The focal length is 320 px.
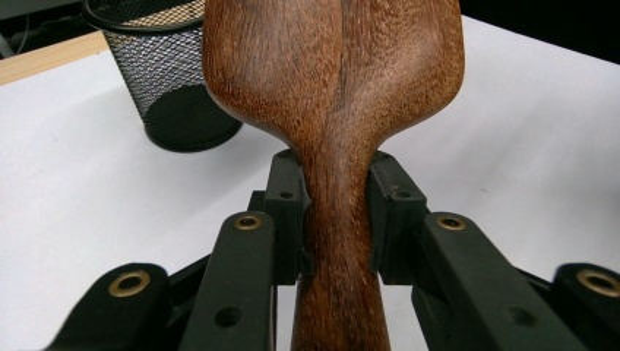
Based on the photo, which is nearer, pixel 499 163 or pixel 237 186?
pixel 237 186

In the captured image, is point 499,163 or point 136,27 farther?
point 499,163

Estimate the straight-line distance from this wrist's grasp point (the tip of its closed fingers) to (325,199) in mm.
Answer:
23

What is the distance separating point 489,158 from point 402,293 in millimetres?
143

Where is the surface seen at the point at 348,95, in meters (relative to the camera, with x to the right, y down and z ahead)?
(0.011, -0.023, 0.093)

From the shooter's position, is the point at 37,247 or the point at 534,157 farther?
the point at 534,157

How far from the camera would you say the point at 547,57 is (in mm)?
367

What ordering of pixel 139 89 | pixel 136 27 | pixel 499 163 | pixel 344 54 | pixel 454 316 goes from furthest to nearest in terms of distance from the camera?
pixel 499 163 → pixel 139 89 → pixel 136 27 → pixel 344 54 → pixel 454 316

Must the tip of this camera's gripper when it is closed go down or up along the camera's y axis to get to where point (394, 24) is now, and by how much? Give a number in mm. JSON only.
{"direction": "up", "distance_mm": 46}

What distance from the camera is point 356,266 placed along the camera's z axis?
8.4cm

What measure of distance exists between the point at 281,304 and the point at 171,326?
0.124m

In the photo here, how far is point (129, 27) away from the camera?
17.2 centimetres

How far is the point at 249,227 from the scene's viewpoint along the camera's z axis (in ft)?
0.233

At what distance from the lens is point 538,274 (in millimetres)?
193

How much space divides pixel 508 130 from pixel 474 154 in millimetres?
51

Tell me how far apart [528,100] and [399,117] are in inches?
11.38

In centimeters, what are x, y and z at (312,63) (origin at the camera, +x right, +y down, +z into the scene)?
(0.1, -3.3, 9.3)

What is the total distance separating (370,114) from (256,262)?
5.6 centimetres

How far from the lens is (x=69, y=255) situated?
7.45 inches

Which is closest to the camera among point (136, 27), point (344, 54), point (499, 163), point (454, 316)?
point (454, 316)

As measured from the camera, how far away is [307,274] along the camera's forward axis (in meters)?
0.085

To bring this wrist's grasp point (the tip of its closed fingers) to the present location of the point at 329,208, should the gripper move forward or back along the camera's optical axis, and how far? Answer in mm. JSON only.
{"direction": "back", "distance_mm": 22}

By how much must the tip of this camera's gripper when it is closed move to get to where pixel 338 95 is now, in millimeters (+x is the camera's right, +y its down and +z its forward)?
(-2, -25, -18)

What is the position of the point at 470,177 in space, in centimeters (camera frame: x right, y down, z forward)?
(12.2, 0.1, 24.2)

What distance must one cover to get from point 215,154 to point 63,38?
1823mm

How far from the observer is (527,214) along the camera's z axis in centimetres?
22.2

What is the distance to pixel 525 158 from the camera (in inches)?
10.13
